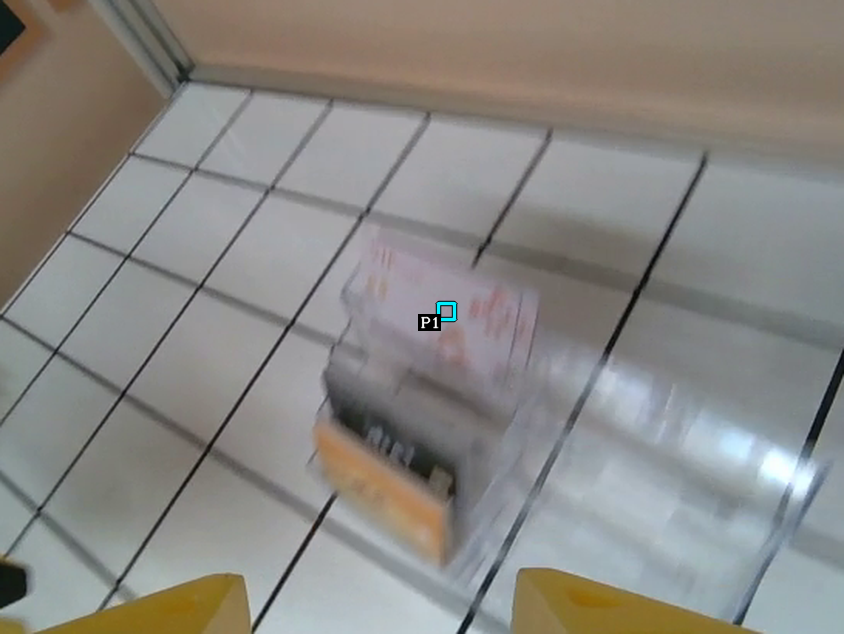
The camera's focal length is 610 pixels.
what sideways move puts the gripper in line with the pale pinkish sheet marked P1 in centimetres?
About 3.1 cm right.

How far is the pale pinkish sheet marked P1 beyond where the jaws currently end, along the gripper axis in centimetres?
That'd be 18.0 cm.

